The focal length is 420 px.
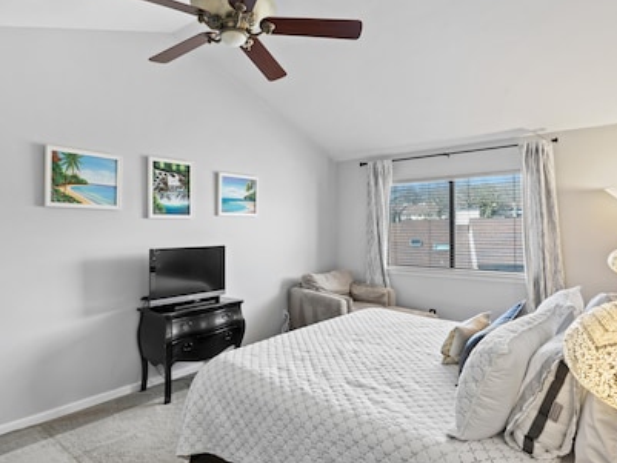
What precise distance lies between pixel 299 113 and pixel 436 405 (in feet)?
12.0

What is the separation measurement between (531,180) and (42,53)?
436 centimetres

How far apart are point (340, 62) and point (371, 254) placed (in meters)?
2.43

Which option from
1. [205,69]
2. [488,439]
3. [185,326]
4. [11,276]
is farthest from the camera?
[205,69]

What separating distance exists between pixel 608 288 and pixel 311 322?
2.86 m

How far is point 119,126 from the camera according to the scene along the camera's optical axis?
3.37 meters

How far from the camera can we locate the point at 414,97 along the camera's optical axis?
3.99 m

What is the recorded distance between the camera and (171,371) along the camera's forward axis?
141 inches

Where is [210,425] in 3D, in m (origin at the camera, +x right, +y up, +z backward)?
(-0.50, -0.98, -2.16)

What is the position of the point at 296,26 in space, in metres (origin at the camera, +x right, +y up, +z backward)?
(-0.06, 0.99, -1.97)

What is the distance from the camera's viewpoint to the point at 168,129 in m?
3.71

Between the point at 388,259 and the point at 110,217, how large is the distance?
3.29m

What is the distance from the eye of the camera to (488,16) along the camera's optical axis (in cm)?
290

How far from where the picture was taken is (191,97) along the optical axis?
3.88 metres

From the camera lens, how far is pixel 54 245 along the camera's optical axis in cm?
304

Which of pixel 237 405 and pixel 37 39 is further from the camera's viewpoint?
pixel 37 39

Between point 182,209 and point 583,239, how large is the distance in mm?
3779

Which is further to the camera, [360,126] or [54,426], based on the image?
[360,126]

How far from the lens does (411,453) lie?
5.07ft

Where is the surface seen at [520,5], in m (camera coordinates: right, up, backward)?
(1.43, 1.53, -2.75)

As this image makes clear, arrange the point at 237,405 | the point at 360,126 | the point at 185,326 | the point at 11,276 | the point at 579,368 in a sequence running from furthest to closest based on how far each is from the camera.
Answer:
the point at 360,126
the point at 185,326
the point at 11,276
the point at 237,405
the point at 579,368

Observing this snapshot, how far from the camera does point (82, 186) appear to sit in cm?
315

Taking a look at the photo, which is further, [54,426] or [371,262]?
[371,262]
